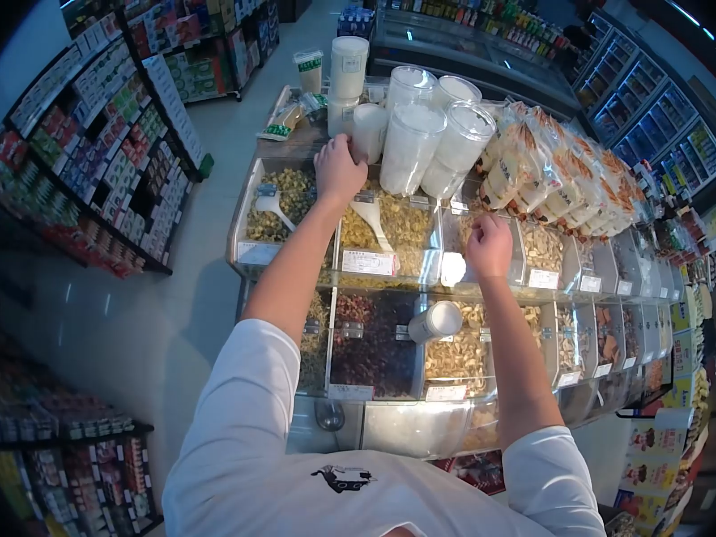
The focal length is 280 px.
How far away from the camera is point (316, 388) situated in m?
0.58

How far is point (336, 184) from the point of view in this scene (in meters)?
0.45

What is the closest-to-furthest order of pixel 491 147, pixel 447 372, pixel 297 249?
pixel 297 249 < pixel 491 147 < pixel 447 372

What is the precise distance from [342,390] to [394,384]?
4.91 inches

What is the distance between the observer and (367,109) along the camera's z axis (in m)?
0.45

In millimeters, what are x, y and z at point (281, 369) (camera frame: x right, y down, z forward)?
(-85, 112, 283)

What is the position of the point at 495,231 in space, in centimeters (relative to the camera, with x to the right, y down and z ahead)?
(24.4, -6.7, 44.4)

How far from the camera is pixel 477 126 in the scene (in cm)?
37.3

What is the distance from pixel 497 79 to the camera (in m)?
2.02

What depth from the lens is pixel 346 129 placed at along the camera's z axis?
0.52 m

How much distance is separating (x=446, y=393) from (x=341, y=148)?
0.54 meters

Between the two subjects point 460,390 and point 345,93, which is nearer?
point 345,93

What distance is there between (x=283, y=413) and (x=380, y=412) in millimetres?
585

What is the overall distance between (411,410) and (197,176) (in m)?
2.13

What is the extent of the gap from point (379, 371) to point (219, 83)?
2920 mm

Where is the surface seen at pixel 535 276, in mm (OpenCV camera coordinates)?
(388, 16, 510)

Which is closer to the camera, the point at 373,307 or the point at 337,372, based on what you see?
the point at 337,372

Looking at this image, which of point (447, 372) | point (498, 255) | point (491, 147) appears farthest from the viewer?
point (447, 372)

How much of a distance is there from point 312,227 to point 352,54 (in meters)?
0.32

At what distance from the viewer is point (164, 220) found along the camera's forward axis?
4.918 ft

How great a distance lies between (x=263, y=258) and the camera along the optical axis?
1.571ft

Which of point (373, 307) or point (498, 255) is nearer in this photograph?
point (498, 255)

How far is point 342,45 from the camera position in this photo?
363 mm
